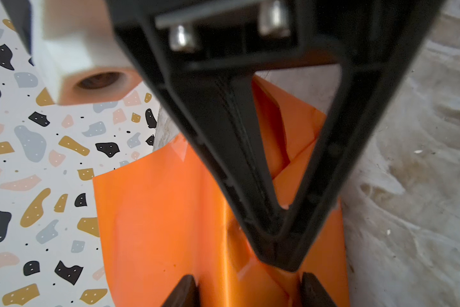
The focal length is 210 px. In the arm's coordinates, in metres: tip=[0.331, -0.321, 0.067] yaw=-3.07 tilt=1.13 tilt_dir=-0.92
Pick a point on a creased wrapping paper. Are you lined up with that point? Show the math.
Creased wrapping paper: at (161, 230)
Spot straight below the gripper: (322, 278)
Gap right in the image ≈ -0.049 m
Gap up in the image ≈ 0.025 m
Image right, in the arm's axes = (cos(yaw), sin(yaw)) = (cos(-3.07), sin(-3.07)) = (-0.997, -0.072)
Image up, in the arm's axes = (-sin(yaw), cos(yaw)) = (0.072, -0.997)
Move = gap right * image right + gap up * image up = -0.049 * (-0.997, -0.072) + 0.025 * (0.072, -0.997) = (0.051, -0.021) m
Target = tip + move = (0.331, -0.321) + (0.051, -0.021) = (0.382, -0.342) m
Distance to move = sqrt(0.051^2 + (-0.021)^2) = 0.055 m
Lined up (within 0.02 m)? 0.055 >= 0.02, so no
